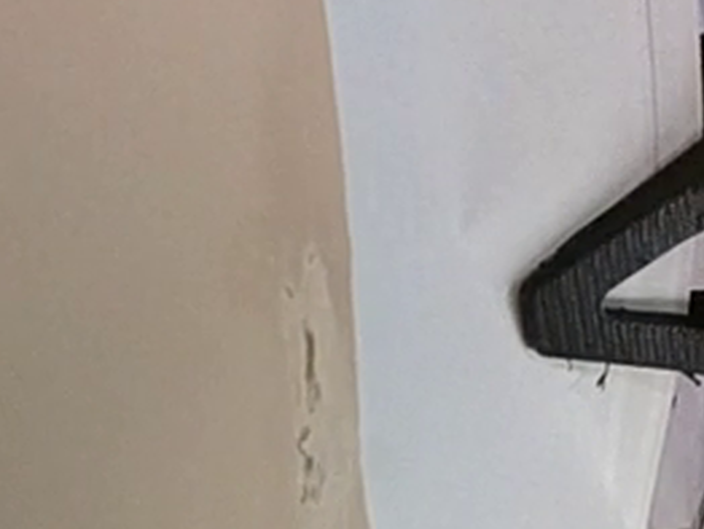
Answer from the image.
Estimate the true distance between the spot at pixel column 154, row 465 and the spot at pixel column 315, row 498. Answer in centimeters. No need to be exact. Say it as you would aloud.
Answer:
Four centimetres.
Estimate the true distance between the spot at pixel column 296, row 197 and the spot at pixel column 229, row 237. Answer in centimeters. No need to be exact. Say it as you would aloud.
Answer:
Two centimetres.
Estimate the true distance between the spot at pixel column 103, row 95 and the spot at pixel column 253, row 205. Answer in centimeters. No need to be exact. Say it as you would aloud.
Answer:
Three centimetres.
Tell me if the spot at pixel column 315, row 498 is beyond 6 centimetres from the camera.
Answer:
Yes.
